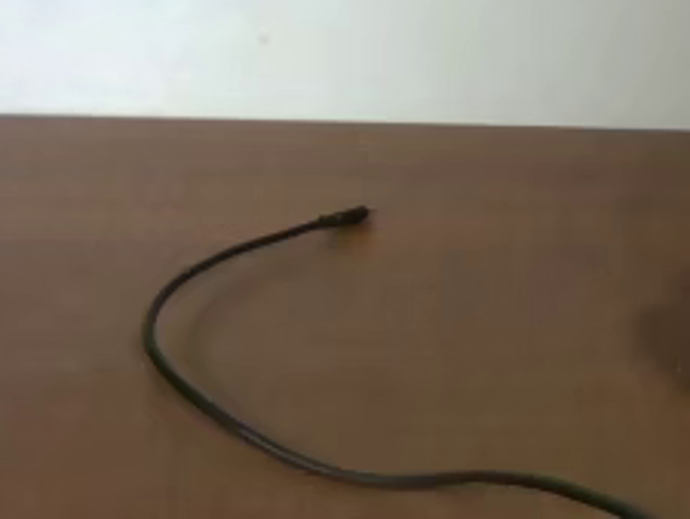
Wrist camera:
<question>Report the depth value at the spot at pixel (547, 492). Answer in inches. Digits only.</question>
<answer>13.5</answer>
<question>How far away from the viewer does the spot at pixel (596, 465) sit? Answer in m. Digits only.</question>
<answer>0.354</answer>
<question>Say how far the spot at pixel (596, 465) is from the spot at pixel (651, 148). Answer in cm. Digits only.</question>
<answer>28.6</answer>
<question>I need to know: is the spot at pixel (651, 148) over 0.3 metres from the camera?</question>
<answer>Yep</answer>
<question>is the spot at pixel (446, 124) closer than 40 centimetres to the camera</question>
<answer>Nope</answer>
